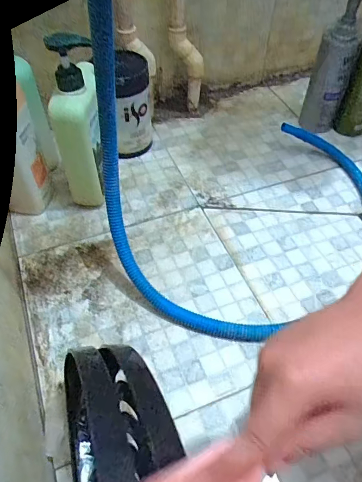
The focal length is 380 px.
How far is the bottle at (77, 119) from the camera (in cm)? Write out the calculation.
Edges: (65, 32), (81, 205)
True span ≈ 24.8 cm
Apparent span = √((81 - 65)² + (205 - 32)²) = 174 px
Distance = focal length · true span / apparent span = 380 · 24.8 / 174 = 54.2 cm
